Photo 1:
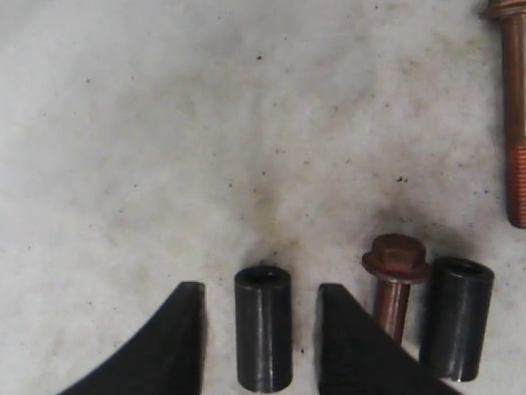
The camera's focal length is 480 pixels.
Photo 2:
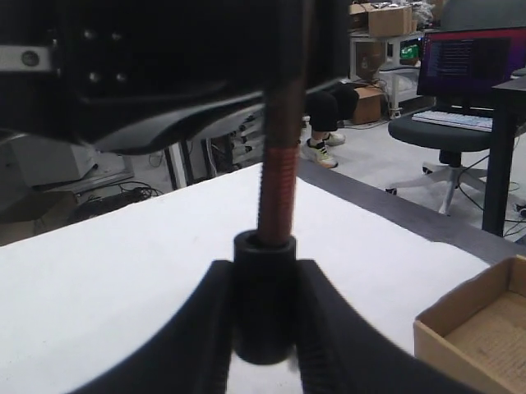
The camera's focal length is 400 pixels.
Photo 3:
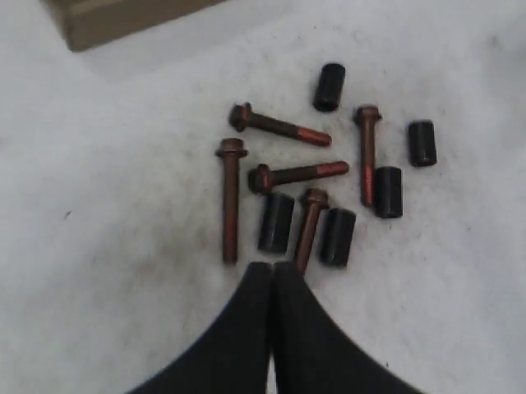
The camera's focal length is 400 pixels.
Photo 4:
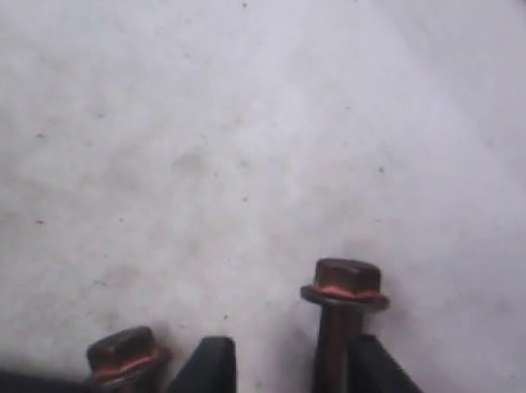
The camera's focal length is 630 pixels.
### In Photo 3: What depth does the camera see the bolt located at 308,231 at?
It's roughly 24.2 centimeters from the lens.

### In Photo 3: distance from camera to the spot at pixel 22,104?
21.0 centimeters.

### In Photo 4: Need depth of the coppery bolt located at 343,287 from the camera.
Looks like 14.1 centimeters.

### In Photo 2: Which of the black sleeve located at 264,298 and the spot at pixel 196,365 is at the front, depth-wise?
It's the spot at pixel 196,365.

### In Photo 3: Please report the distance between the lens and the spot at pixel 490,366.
Its depth is about 27.8 centimeters.

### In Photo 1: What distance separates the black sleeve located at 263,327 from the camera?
14.3 centimeters from the camera.

